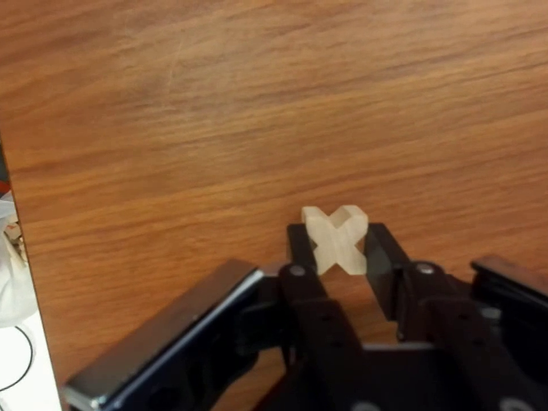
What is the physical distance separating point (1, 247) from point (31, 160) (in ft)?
2.585

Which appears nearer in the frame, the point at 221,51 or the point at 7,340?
the point at 221,51

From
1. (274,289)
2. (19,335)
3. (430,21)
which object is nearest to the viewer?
(274,289)

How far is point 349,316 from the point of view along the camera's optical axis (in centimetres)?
19.7

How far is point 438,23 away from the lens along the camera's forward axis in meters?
0.188

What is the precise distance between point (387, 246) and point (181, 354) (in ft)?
0.284

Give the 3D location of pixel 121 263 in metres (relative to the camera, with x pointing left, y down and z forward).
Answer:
(0.073, 0.028, 0.201)

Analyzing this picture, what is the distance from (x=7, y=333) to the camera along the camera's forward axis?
99.1 cm

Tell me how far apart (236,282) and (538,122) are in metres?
0.157

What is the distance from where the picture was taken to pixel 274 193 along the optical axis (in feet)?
0.640

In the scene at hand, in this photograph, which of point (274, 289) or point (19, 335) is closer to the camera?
point (274, 289)

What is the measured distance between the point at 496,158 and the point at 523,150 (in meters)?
0.012

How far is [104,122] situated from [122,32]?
0.141ft

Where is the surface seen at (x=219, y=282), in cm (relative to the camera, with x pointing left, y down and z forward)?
(1.5, 2.2, 11.8)

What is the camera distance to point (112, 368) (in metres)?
0.087

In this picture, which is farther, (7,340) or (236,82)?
(7,340)

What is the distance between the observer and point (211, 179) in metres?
0.196

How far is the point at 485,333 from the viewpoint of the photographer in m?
0.093

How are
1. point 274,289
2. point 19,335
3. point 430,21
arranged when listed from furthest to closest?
point 19,335 > point 430,21 > point 274,289

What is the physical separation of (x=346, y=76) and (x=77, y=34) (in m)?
0.128

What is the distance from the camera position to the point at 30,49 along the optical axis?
19.9cm

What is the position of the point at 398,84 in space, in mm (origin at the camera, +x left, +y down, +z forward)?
(-56, -55, 190)

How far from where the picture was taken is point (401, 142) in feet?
0.627
